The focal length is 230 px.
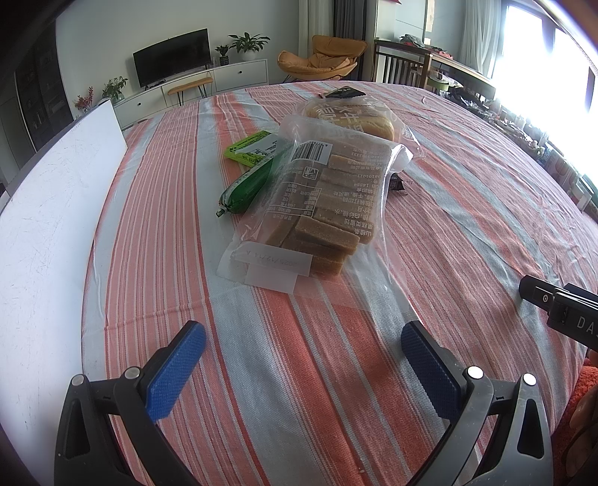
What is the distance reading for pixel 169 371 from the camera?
7.0 centimetres

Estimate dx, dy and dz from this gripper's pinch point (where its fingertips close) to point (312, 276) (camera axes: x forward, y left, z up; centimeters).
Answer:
(0.1, -0.6, 2.4)

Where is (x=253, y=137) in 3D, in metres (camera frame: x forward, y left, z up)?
(0.212, 0.050, 0.124)

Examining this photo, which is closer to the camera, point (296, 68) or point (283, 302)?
point (283, 302)

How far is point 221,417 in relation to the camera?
85 mm

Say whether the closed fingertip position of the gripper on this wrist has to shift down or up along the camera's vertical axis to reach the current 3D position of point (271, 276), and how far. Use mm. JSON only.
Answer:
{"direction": "up", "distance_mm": 23}

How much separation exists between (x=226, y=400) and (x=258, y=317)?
47 mm

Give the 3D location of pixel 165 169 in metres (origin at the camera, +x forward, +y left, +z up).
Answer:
(0.209, 0.150, 0.096)

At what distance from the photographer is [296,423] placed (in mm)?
85

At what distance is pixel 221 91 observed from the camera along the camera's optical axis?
1.951 metres

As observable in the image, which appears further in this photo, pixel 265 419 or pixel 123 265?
pixel 123 265

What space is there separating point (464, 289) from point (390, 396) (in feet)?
0.278

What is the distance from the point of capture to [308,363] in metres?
0.103

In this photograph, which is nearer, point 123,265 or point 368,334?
point 368,334

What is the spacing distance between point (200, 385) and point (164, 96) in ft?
9.244

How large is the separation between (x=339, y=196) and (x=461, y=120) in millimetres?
497

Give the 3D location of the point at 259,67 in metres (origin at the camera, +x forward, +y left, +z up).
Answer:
(1.903, 0.480, 2.125)

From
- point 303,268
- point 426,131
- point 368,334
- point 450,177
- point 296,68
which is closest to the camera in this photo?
point 368,334

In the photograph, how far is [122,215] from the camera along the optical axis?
169 mm

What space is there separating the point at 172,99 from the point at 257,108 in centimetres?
248.0

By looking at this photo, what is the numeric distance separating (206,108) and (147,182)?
23.7 centimetres

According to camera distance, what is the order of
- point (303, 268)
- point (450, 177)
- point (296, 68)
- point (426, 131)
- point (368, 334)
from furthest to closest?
point (296, 68) → point (426, 131) → point (450, 177) → point (303, 268) → point (368, 334)

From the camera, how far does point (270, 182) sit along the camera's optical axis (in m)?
0.155

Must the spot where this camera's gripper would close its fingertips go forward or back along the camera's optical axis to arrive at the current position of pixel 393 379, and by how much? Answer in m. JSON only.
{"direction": "back", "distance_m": 0.035}

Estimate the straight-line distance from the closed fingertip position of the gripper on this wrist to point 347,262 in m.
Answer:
0.043

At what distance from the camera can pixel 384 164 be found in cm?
13.8

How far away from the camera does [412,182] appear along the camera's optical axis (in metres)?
0.188
